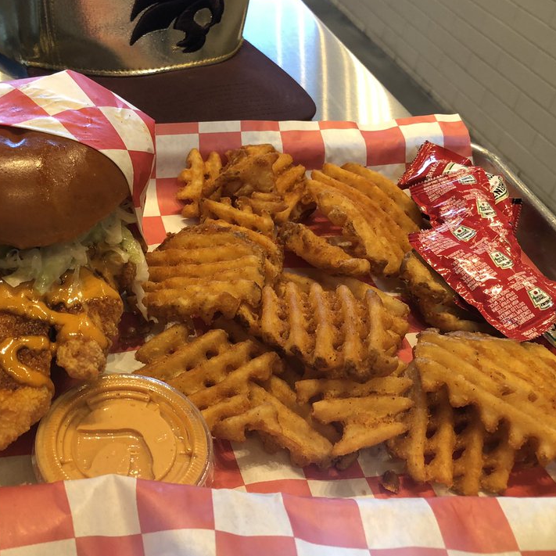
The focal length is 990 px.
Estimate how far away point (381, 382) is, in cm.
43.2
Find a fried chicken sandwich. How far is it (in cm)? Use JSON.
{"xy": [15, 255], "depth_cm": 41.0}
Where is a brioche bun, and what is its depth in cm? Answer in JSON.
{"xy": [4, 182], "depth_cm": 39.2}
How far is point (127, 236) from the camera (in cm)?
44.7
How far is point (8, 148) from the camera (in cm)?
39.9
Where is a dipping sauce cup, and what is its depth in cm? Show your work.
Location: (123, 433)
Opposite edges: (37, 430), (209, 435)
Apparent size = √((209 − 37)² + (435 − 430)²) = 172 px
Physical size ≈ 6.9 cm
Distance = focal length × physical size / apparent size = 990 × 6.9 / 172 = 39.7 cm
